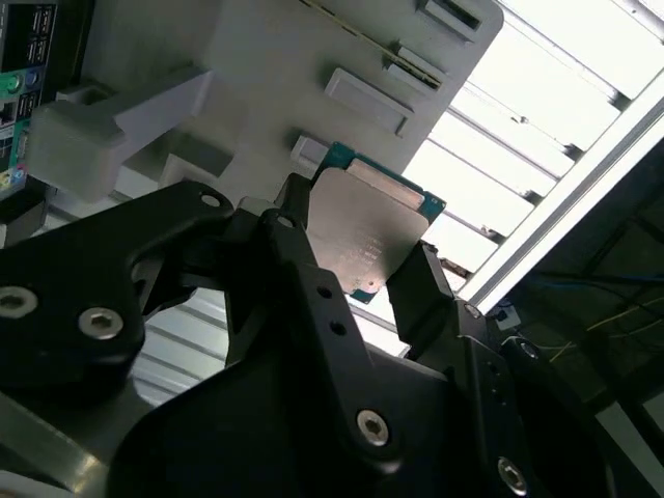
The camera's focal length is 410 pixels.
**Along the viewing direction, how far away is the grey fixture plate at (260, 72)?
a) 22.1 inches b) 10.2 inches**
b)

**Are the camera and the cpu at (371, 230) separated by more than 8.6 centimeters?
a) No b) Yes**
b)

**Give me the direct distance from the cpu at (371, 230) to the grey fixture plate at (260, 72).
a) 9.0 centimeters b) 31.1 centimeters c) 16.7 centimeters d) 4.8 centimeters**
c)

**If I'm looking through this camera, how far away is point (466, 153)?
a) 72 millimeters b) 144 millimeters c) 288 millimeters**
c)

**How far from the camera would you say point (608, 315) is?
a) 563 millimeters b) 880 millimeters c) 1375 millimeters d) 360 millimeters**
c)

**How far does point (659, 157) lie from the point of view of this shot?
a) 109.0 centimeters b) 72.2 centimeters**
a)

